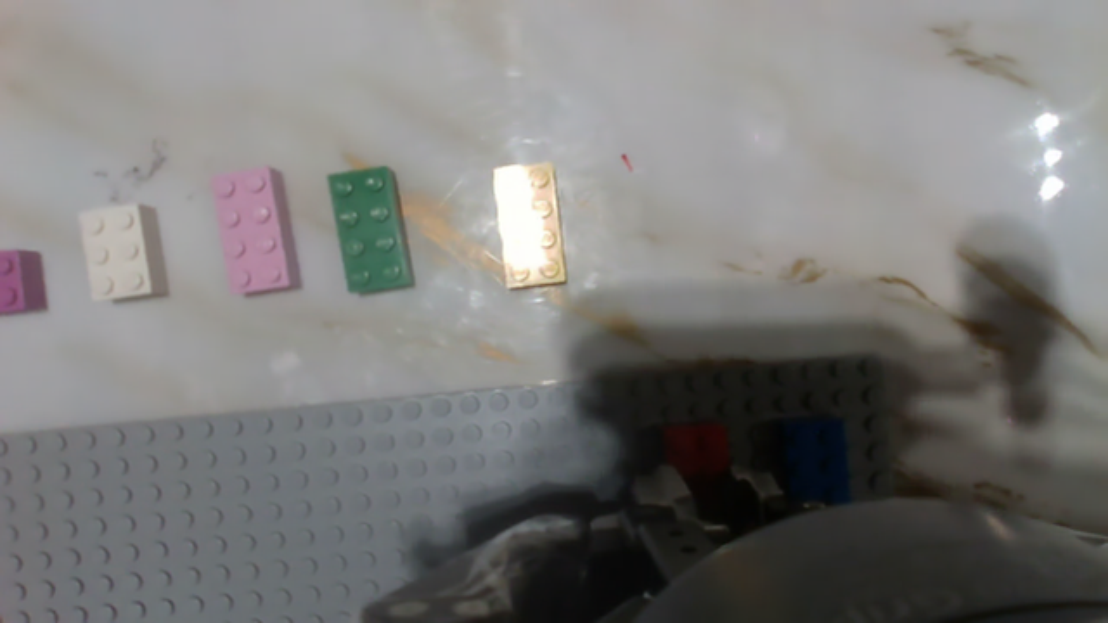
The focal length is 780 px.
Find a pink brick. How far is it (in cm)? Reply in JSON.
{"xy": [251, 210], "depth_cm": 20.8}
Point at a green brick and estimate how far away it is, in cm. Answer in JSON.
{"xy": [364, 189], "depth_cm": 20.9}
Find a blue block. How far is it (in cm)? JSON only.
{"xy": [814, 435], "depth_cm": 21.0}
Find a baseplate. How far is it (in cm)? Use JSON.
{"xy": [244, 518], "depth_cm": 21.6}
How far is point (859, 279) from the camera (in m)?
0.221
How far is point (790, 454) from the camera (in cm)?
21.1
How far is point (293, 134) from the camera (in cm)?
21.6
